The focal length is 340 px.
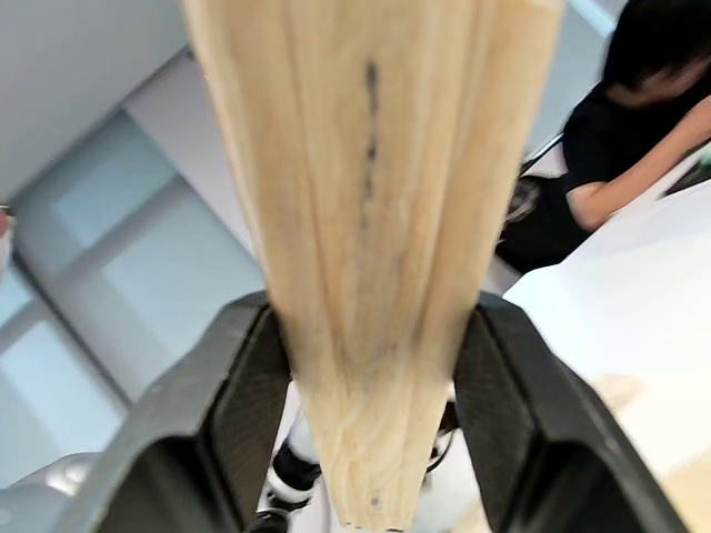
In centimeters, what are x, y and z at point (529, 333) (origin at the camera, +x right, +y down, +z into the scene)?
(3.3, 1.0, 6.6)

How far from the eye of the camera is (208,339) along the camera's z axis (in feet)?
0.216

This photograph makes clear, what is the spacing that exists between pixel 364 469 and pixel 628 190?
1.042 m

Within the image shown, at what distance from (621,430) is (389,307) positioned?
4.3 cm

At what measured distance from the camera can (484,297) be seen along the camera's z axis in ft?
0.249

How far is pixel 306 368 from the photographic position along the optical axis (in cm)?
8.4

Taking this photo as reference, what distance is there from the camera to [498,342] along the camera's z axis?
6.5 cm

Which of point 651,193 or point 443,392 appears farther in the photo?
point 651,193

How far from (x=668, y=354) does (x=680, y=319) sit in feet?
0.193

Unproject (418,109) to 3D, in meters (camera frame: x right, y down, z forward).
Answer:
(0.009, -0.026, 0.049)

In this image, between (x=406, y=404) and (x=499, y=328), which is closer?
(x=499, y=328)

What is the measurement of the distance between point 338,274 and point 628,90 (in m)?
1.176

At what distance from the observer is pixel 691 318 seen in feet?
1.167

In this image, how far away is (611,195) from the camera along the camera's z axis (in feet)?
2.862

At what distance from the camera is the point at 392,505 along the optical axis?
0.462 feet

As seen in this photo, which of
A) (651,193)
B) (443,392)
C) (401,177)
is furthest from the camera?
(651,193)

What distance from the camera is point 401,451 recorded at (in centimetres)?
11.2

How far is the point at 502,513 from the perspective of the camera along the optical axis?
6.4cm

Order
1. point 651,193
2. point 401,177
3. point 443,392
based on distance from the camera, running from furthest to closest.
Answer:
point 651,193
point 443,392
point 401,177

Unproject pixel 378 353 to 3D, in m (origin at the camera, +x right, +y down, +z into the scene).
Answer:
(0.004, 0.016, 0.078)

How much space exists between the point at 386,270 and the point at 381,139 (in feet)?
0.076

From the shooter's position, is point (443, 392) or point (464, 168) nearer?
point (464, 168)

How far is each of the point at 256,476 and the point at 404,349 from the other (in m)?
0.041
